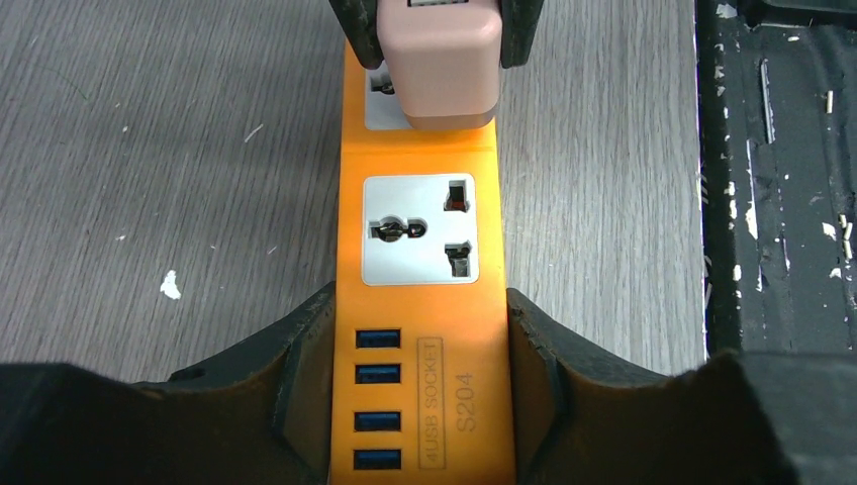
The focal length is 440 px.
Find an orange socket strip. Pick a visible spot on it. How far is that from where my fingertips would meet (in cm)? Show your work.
Where the fingertips would meet: at (421, 297), depth ~ 14.9 cm
Orange socket strip: at (420, 431), depth ~ 11.1 cm
Ahead = object depth - fingertip depth = 11.1 - 14.9 = -3.8 cm
Right of the fingertips ~ 0.1 cm
Down from the fingertips ~ 3.0 cm
Straight-line distance = sqrt(ahead**2 + right**2 + down**2) = sqrt((-3.8)**2 + 0.1**2 + 3.0**2) = 4.8 cm
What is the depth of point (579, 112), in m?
0.175
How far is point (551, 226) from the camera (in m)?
0.162
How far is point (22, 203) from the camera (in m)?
0.161
